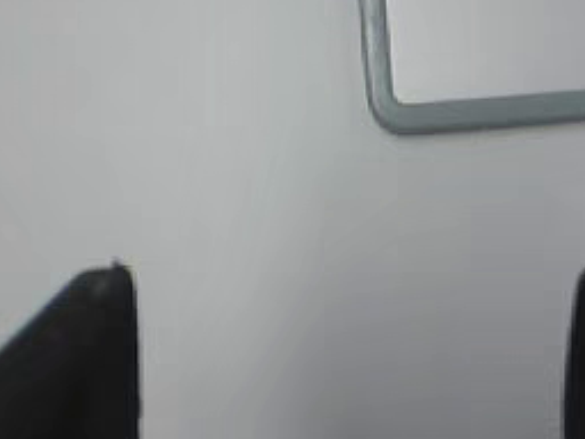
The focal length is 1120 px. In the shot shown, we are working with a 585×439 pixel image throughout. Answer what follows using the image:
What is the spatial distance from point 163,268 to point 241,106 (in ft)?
0.176

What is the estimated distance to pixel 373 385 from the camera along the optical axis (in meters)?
0.337

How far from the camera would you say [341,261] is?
339 mm

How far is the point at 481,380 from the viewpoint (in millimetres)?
336

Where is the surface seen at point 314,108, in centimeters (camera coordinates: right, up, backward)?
(0.7, 3.4, -34.1)

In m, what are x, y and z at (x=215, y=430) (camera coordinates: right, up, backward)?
(-0.022, -0.060, -0.339)

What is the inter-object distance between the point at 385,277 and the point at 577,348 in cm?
22.2

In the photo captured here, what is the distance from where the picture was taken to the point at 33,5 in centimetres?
34.6

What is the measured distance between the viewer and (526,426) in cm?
33.5

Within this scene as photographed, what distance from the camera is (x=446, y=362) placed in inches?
13.24

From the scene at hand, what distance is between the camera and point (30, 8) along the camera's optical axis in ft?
1.135

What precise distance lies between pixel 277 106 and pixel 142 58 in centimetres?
4.4

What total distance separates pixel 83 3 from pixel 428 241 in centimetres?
12.9

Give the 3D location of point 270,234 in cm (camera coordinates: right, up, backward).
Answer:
(-0.6, -0.4, -34.0)

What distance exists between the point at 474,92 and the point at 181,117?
0.293 ft

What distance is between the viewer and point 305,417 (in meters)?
0.338

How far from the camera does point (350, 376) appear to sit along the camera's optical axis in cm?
33.8

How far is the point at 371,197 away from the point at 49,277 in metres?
0.099
